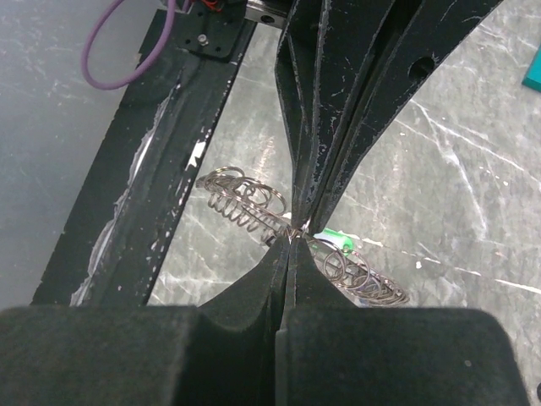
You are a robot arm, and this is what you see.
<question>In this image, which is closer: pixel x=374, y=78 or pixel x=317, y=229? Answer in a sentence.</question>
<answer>Weighing pixel x=374, y=78 against pixel x=317, y=229 for camera distance, the nearer is pixel x=374, y=78.</answer>
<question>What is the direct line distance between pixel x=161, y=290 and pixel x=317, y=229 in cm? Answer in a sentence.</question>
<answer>The actual distance between pixel x=161, y=290 and pixel x=317, y=229 is close to 28.5 cm.</answer>
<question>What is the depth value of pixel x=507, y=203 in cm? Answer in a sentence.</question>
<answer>Measured from the camera, pixel x=507, y=203 is 35.8 cm away.</answer>
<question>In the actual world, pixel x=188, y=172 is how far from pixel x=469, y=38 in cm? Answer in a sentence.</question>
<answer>Measured in 3D, the distance from pixel x=188, y=172 to pixel x=469, y=38 is 36.0 cm.</answer>
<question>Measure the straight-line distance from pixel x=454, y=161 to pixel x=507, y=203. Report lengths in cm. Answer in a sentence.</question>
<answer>The real-world distance between pixel x=454, y=161 and pixel x=507, y=203 is approximately 6.9 cm.</answer>
